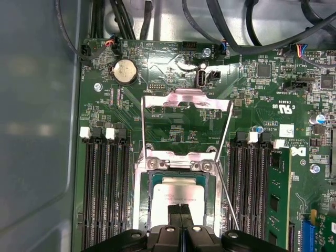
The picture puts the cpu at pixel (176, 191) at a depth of 17.3 centimetres.
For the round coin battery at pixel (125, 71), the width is 2.2 centimetres.
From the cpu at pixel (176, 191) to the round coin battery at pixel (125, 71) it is 11.1 centimetres.
